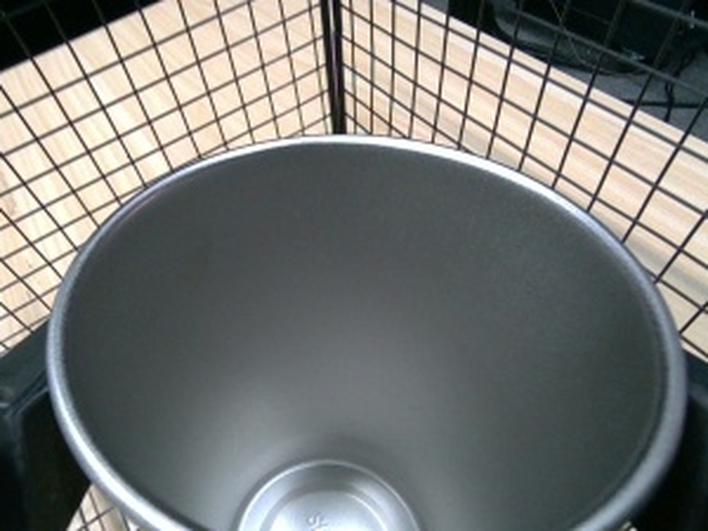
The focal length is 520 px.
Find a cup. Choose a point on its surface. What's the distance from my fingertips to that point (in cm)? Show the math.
Where the fingertips would meet: at (322, 312), depth ≈ 11.2 cm
Cup: at (362, 355), depth ≈ 12.1 cm
Ahead = object depth − fingertip depth = 12.1 − 11.2 = 0.9 cm
Right of the fingertips ≈ 1.0 cm
Down from the fingertips ≈ 1.1 cm
Total distance = √(ahead² + right² + down²) = √(0.9² + 1.0² + 1.1²) = 1.7 cm
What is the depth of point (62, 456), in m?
0.07
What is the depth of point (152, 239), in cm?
8.8
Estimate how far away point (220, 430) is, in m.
0.11
